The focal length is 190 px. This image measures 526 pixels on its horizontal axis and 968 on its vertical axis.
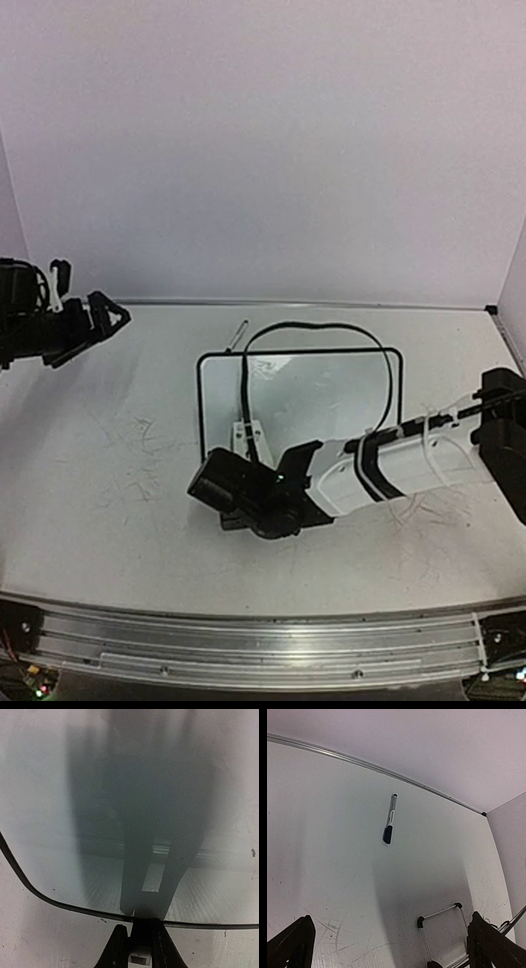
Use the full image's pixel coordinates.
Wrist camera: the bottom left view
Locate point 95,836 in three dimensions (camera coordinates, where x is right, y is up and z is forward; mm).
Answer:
(-10, 1, 56)

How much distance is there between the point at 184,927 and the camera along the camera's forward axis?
0.110 metres

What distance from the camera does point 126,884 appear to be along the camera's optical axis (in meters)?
0.074

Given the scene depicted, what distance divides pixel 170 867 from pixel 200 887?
0.056ft

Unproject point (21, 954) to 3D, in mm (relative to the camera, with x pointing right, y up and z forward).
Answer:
(-90, -95, 116)

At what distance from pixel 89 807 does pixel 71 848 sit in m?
0.020

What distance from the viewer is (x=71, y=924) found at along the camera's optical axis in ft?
0.396

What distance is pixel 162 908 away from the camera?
8.5 centimetres

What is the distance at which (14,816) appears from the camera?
55 millimetres

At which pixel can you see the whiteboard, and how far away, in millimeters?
(132,790), 43 millimeters

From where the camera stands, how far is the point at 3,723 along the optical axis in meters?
0.034

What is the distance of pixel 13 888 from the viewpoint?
0.431ft

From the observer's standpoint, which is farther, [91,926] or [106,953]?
[91,926]

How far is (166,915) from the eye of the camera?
9.0cm

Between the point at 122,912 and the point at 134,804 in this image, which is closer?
the point at 134,804

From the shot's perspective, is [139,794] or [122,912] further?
[122,912]

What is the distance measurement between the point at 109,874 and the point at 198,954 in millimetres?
96

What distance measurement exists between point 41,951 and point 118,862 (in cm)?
11.5
